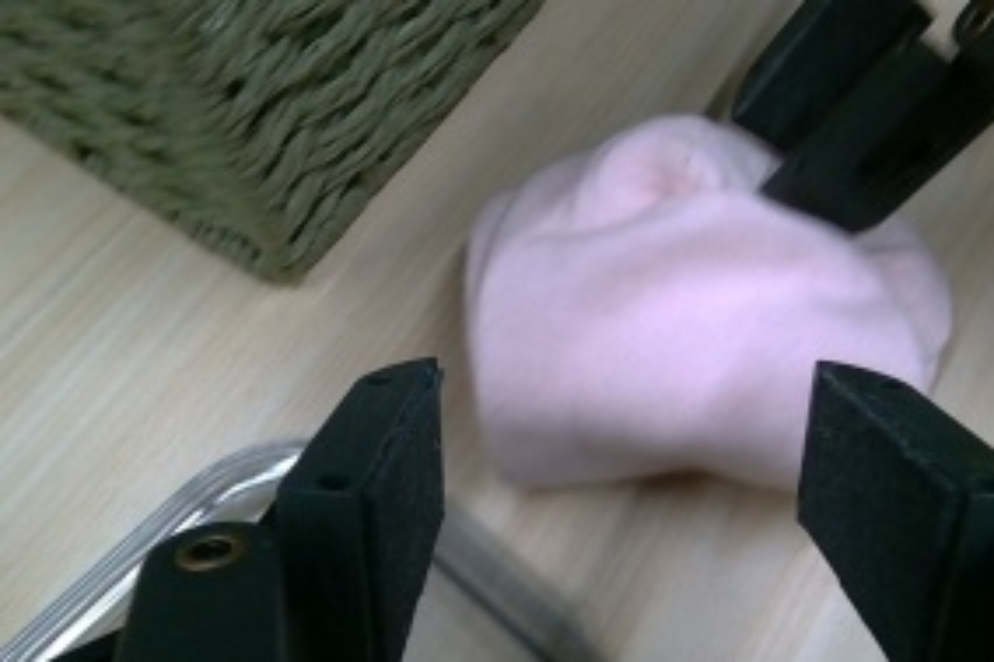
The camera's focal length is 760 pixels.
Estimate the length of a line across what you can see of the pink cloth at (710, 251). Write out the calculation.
True size ≈ 6.9 cm
Edges: (705, 472), (714, 125)
Apparent size = √((714 − 705)² + (472 − 125)²) = 347 px
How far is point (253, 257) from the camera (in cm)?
17.0
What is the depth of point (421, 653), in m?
0.146
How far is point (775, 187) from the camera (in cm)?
14.5
